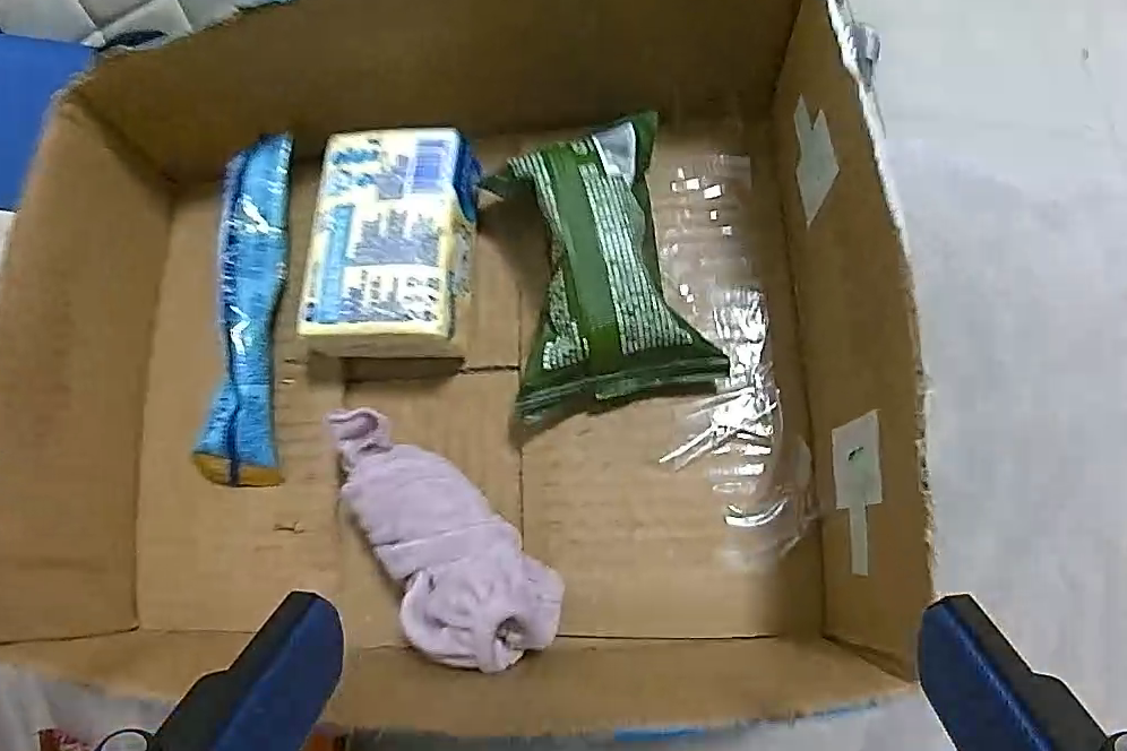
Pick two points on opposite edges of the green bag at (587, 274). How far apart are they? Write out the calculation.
True size ≈ 11.0 cm
Opposite edges: (548, 144), (626, 404)
Apparent size = √((626 − 548)² + (404 − 144)²) = 271 px
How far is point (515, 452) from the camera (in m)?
0.290
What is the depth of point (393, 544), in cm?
24.5
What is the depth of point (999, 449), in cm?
28.7
